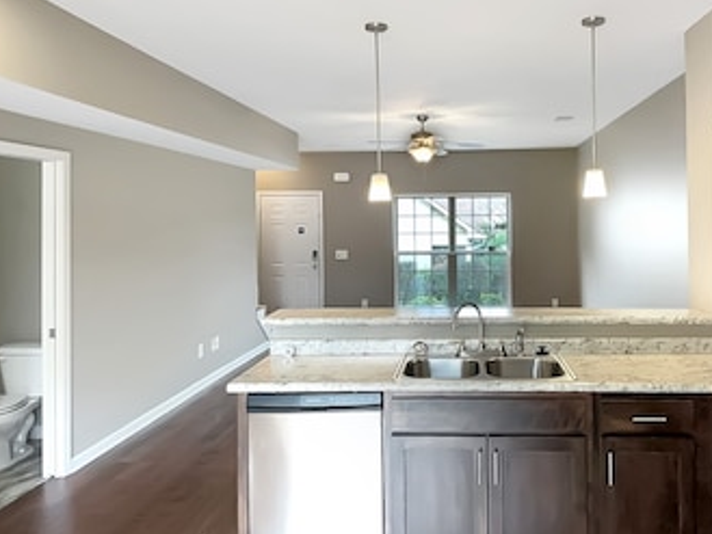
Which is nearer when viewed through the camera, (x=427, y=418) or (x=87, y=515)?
(x=427, y=418)

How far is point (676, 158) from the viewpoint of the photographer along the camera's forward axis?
15.9 feet

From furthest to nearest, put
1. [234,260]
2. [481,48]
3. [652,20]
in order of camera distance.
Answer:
[234,260] → [481,48] → [652,20]

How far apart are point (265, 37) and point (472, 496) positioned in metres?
2.62

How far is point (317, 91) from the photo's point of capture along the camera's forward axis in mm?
5364

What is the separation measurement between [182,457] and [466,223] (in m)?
5.47

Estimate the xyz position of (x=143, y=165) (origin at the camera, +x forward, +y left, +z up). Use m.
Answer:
(5.49, 1.54, 0.75)

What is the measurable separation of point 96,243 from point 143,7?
1948 millimetres

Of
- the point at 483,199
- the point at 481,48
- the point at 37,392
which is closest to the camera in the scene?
the point at 481,48

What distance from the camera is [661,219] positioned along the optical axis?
527 cm

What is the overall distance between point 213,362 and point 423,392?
173 inches

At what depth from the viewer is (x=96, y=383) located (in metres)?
4.97

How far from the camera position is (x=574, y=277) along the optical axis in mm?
9101

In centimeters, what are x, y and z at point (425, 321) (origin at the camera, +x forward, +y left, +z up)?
(353, -36, -27)

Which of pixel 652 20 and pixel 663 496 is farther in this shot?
pixel 652 20

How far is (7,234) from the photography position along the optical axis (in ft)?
16.8

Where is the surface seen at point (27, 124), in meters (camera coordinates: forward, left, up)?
(4.19, 1.79, 0.79)

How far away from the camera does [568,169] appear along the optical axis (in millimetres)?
9077

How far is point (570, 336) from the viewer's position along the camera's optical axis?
11.2 feet

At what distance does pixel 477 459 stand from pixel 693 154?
198cm

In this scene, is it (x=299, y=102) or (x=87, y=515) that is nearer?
(x=87, y=515)

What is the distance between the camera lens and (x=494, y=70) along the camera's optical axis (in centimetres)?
463

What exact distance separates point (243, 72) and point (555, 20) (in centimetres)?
215
